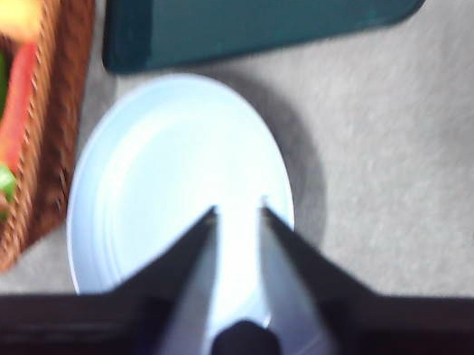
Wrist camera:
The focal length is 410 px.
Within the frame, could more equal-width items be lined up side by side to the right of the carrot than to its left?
yes

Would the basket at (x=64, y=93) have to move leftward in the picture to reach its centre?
no

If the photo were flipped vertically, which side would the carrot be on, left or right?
left

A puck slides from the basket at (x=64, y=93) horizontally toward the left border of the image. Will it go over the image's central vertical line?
no

